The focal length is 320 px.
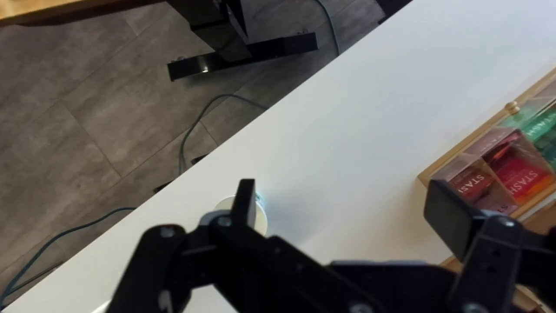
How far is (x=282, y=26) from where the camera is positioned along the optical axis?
1362mm

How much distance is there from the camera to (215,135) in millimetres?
1442

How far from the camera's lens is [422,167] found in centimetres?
56.9

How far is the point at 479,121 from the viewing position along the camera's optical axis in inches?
21.84

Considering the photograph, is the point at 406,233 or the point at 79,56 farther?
the point at 79,56

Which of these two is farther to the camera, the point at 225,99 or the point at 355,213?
the point at 225,99

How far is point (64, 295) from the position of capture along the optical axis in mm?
619

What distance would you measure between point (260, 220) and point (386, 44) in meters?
0.367

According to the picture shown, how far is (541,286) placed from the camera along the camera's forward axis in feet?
0.372

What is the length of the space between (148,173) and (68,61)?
61.4 centimetres

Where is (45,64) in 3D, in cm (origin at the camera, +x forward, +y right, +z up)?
(144.4, -105.9, 42.1)

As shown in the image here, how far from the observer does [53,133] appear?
148.3 centimetres

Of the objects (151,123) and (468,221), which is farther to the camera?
(151,123)

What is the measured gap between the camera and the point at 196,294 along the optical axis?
60.6 centimetres

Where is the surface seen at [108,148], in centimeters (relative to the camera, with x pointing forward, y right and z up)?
(147.9, -79.3, 4.4)

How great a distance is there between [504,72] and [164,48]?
1.288 meters

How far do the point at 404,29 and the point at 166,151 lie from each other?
46.98 inches

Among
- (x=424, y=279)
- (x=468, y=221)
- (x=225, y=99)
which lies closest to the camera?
(x=424, y=279)

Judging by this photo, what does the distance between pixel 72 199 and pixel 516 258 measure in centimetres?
177.5

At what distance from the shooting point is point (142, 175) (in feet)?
4.861

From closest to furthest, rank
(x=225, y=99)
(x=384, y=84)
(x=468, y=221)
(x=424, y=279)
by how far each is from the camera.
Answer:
(x=424, y=279) < (x=468, y=221) < (x=384, y=84) < (x=225, y=99)

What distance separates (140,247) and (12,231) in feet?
6.340

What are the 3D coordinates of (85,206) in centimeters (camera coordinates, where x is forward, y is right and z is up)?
(151.1, -91.9, -23.1)
